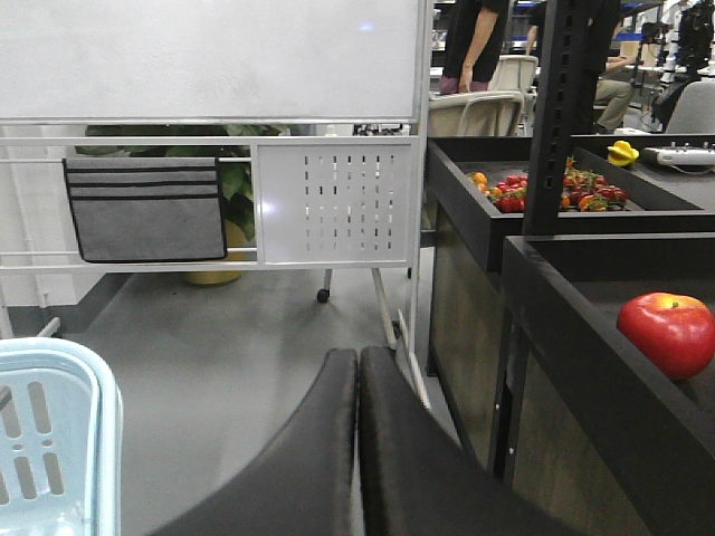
Q: Depth-wise, the point at (375, 109) or the point at (503, 336): which comes first? Answer in a sentence.
A: Between the point at (375, 109) and the point at (503, 336), the one that comes first in depth is the point at (503, 336).
Q: Could you figure out which of the point at (707, 472) and the point at (87, 87) is farther away? Answer in a sentence.
A: Of the point at (707, 472) and the point at (87, 87), the one with the larger depth is the point at (87, 87).
Q: how far the point at (503, 336) from the point at (707, 472)
I need it in metres. Answer in a sentence.
A: The real-world distance between the point at (503, 336) and the point at (707, 472) is approximately 0.6 m.
Q: Give the 3D distance separating the point at (366, 53) and the point at (87, 87). I need it in metres. Answer in a sentence.
A: From the point at (366, 53) to the point at (87, 87) it is 0.7 m.
Q: Which is the more distant of the point at (187, 299) and the point at (366, 53)? Answer in a sentence.
A: Of the two, the point at (187, 299) and the point at (366, 53), the farther is the point at (187, 299).
Q: Along the viewing direction, how far away is the point at (51, 317) (metres)? Tell me briefly.
A: The depth of the point at (51, 317) is 2.0 m.
Q: Roughly how far is the point at (375, 109) from the point at (51, 317) in the actual scene (metres)? Answer in a sentence.
A: The distance separating the point at (375, 109) and the point at (51, 317) is roughly 1.4 m.
